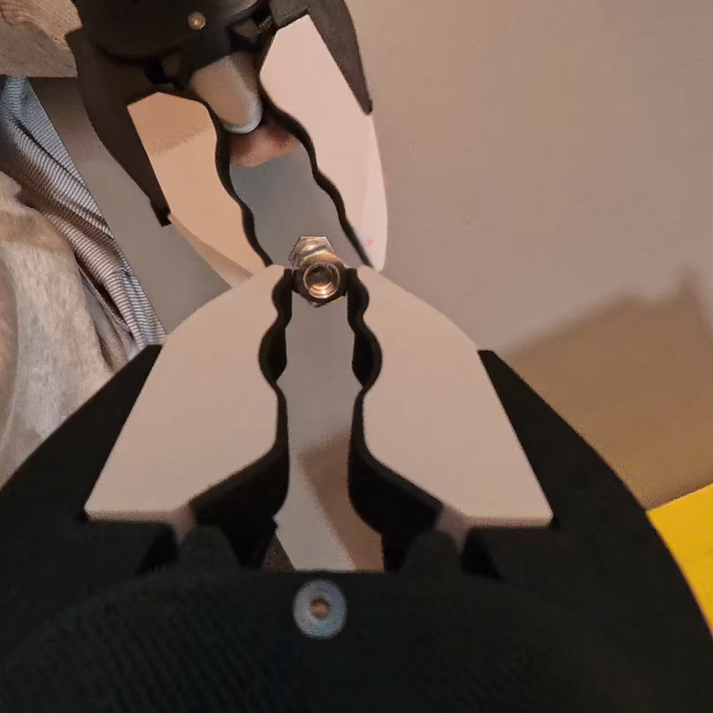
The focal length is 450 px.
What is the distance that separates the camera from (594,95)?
0.27 meters

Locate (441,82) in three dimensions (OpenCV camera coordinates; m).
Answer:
(0.052, -0.175, 0.268)

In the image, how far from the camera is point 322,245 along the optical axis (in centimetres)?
15.7

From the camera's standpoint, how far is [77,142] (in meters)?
0.27

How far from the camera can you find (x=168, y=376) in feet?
0.28

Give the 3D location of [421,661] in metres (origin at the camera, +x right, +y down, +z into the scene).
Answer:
(0.006, 0.031, 0.052)

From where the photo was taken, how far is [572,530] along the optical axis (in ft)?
0.23

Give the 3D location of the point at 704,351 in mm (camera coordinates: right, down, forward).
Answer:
(226, -8, 319)

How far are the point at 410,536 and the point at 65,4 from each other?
269mm

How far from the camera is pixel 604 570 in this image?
66 mm

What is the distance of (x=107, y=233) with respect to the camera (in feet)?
1.19

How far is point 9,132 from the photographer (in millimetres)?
323

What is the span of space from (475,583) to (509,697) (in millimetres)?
10

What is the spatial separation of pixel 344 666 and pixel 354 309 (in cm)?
8.4

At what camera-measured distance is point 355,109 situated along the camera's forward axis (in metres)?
0.15

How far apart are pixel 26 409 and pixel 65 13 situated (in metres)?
0.23

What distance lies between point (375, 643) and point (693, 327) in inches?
13.53
